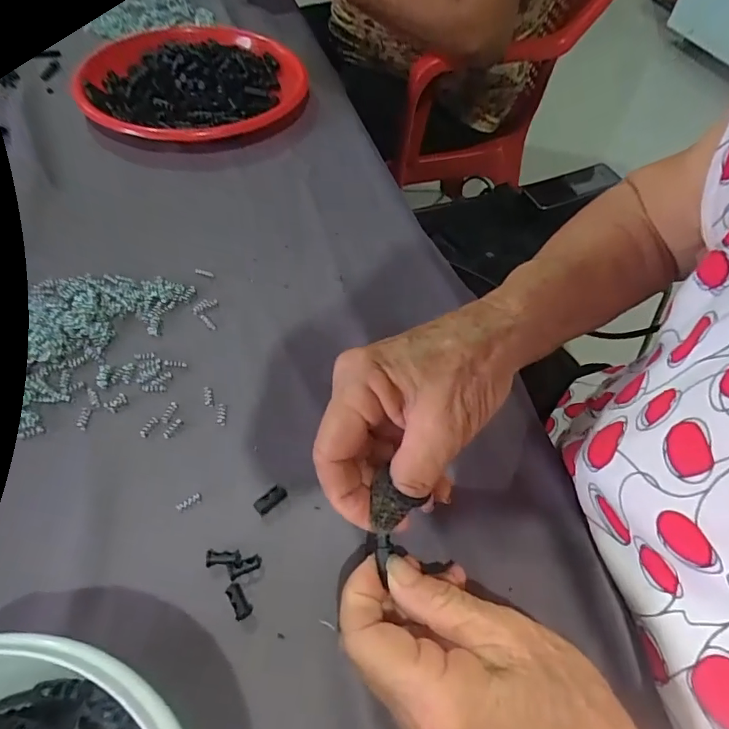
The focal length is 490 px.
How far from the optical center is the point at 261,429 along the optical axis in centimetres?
30.2

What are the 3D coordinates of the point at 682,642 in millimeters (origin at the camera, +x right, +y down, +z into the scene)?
(130, 114, 200)

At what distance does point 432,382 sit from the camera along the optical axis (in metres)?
0.206

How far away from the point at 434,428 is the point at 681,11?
6.858 ft

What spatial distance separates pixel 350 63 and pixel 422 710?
0.790 m

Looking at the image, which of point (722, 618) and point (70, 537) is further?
point (70, 537)

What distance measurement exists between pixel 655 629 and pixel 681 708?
28mm

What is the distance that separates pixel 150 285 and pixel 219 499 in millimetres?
174

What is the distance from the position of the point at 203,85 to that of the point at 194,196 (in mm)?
126

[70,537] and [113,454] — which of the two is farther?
[113,454]

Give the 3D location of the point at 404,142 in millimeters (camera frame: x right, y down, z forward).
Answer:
(62, -341, 761)

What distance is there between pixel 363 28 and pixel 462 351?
66.6 cm

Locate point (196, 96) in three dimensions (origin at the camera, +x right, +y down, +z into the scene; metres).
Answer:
(-0.163, -0.260, 0.480)

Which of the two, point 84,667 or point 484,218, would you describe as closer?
point 84,667

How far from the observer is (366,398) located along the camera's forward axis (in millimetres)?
210

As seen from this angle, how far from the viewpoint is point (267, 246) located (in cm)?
41.0

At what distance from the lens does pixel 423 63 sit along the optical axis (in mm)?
631

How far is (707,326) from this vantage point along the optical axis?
221 millimetres

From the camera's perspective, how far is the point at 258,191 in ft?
1.457

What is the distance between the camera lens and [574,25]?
60.8 cm

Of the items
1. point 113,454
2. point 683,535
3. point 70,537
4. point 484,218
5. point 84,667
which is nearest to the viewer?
point 84,667

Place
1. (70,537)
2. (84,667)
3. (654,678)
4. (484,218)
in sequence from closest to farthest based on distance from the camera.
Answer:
(84,667) → (654,678) → (70,537) → (484,218)

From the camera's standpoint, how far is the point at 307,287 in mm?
375
